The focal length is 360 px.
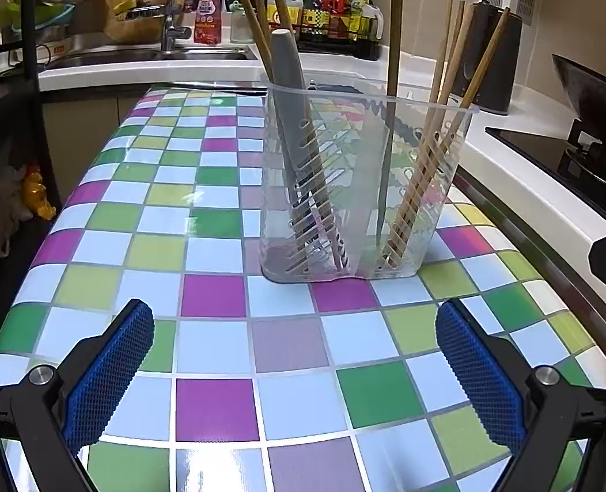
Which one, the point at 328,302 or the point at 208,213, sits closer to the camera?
the point at 328,302

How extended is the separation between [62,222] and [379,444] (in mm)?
330

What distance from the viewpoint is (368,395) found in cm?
20.9

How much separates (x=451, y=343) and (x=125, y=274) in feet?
0.796

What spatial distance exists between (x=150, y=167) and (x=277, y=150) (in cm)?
24.9

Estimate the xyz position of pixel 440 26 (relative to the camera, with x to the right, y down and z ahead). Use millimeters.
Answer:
(423, -643, 854)

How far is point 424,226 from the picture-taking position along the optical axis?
0.278 m

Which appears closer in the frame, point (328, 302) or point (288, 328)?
point (288, 328)

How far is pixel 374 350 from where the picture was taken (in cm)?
23.7

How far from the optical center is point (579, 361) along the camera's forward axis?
0.222 metres

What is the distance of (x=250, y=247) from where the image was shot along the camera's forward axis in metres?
0.312

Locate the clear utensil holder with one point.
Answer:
(362, 194)

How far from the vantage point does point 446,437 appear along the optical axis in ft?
0.604

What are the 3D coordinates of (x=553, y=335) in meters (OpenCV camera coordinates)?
(0.217, 0.086, 0.247)

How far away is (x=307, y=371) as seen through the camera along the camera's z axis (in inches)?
8.66

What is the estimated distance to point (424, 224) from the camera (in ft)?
0.907

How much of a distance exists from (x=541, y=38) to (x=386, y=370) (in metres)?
1.114

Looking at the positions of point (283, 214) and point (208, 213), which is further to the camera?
point (208, 213)
